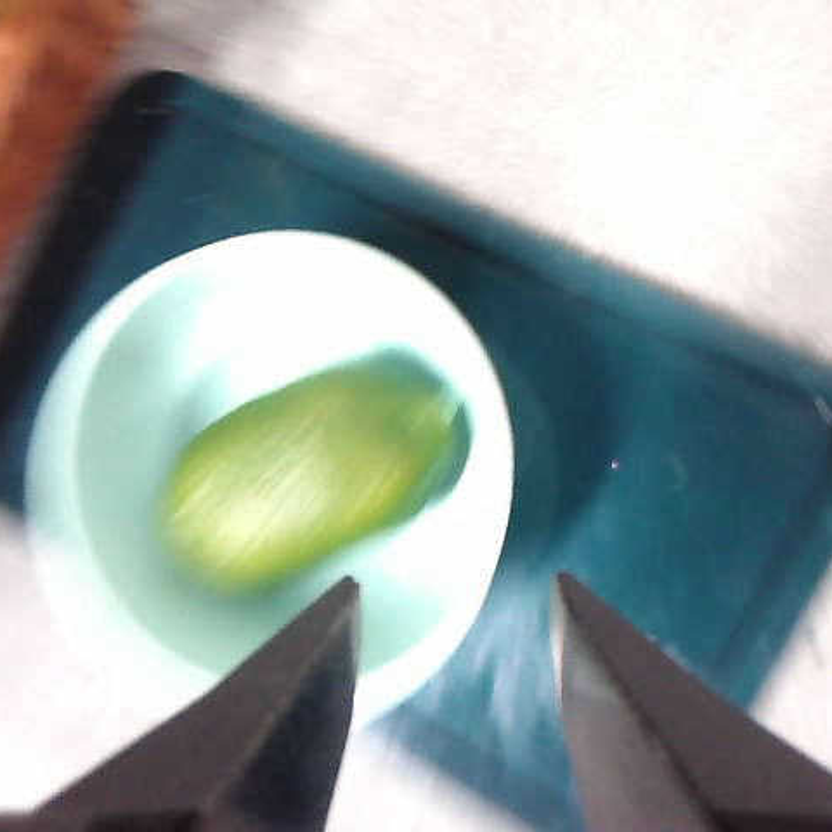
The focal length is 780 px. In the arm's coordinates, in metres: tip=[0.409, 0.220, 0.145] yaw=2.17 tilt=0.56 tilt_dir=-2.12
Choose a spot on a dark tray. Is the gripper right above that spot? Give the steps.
Dark tray: at (699, 463)
Going straight down, the gripper lands at: (544, 563)
Gap right in the image ≈ 0.044 m
Gap up in the image ≈ 0.029 m
Image right, in the arm's axes = (cos(yaw), sin(yaw)) = (cos(2.17), sin(2.17)) = (-0.564, 0.826)
Image up, in the arm's axes = (-sin(yaw), cos(yaw)) = (-0.826, -0.564)
Move = gap right × image right + gap up × image up = 0.044 × (-0.564, 0.826) + 0.029 × (-0.826, -0.564) = (-0.049, 0.020) m
Target = tip + move = (0.409, 0.220) + (-0.049, 0.020) = (0.360, 0.240) m
Length of the move = √((-0.049)² + 0.020²) = 0.053 m
Lined up (within 0.02 m)? 0.053 ≥ 0.02, so no
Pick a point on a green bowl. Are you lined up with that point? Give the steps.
Green bowl: at (248, 312)
Going straight down, the gripper lands at: (544, 563)
Gap right in the image ≈ -0.079 m
Gap up in the image ≈ 0.070 m
Image right, in the arm's axes = (cos(yaw), sin(yaw)) = (cos(2.17), sin(2.17)) = (-0.564, 0.826)
Image up, in the arm's axes = (-sin(yaw), cos(yaw)) = (-0.826, -0.564)
Move = gap right × image right + gap up × image up = -0.079 × (-0.564, 0.826) + 0.070 × (-0.826, -0.564) = (-0.013, -0.105) m
Target = tip + move = (0.409, 0.220) + (-0.013, -0.105) = (0.396, 0.115) m
Length of the move = √((-0.013)² + (-0.105)²) = 0.106 m
Lined up (within 0.02 m)? 0.106 ≥ 0.02, so no
